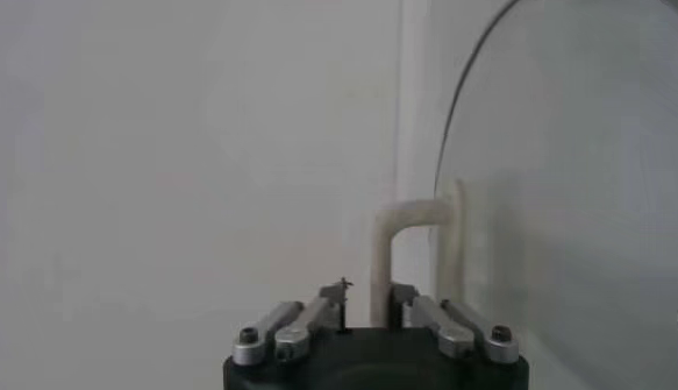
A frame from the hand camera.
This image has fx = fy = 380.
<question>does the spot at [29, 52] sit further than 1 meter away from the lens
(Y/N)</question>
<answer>N.</answer>
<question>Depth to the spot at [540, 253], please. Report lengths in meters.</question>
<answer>0.217 meters.</answer>
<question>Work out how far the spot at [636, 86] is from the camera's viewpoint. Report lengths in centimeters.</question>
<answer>15.3 centimeters.</answer>
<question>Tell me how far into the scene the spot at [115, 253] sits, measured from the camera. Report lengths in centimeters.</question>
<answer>49.7 centimeters.</answer>
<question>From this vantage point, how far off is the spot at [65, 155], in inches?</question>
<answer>19.3 inches.</answer>
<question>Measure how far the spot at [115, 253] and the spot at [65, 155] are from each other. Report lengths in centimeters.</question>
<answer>13.9 centimeters.</answer>
